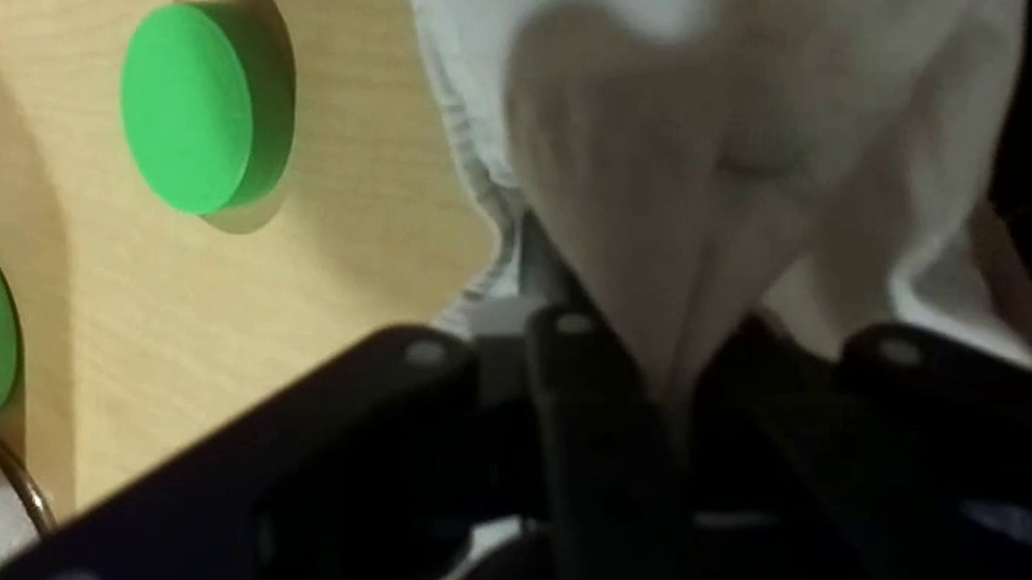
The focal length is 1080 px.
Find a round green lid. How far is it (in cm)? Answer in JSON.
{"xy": [208, 103], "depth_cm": 34.2}
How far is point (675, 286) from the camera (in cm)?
12.5
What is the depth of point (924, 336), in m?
0.12
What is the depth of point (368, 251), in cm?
33.2
